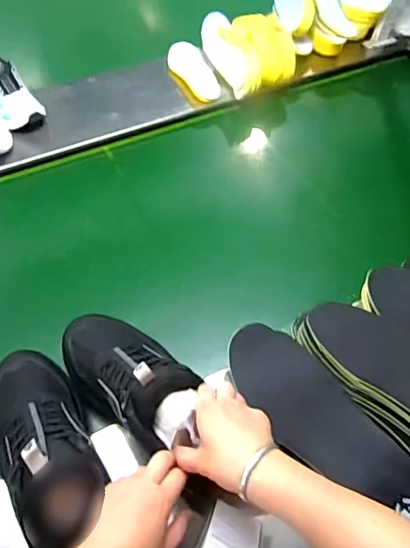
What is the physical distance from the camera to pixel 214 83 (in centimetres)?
100.6

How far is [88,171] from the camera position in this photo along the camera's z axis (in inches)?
34.50

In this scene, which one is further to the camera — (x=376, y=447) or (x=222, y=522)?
(x=376, y=447)

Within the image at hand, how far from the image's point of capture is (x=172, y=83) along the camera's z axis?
100.9cm

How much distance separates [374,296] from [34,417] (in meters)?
0.490

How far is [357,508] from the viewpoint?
36.4cm

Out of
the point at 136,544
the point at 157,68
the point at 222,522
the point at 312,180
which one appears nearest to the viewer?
the point at 136,544

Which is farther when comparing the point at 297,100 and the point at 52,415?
the point at 297,100

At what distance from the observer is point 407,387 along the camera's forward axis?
55.7 cm

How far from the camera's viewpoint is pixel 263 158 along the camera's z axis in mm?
951

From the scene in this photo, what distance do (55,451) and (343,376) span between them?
0.359 m

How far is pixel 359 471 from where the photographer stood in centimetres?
50.7

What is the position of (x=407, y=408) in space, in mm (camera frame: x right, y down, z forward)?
(232, 152, 535)

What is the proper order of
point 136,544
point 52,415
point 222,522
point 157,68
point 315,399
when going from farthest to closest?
point 157,68 > point 315,399 > point 52,415 > point 222,522 > point 136,544

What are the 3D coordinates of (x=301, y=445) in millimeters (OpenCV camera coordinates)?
(112, 199, 540)

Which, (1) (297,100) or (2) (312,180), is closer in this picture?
(2) (312,180)

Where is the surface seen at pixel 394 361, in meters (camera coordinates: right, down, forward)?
(0.242, 0.110, 0.592)

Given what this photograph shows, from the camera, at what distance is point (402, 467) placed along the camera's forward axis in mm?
493

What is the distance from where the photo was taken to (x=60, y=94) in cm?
96.2

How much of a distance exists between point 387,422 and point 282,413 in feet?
0.391

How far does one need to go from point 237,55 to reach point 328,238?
0.459 m

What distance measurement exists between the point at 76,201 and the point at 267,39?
577mm

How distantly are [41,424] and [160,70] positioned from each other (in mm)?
858
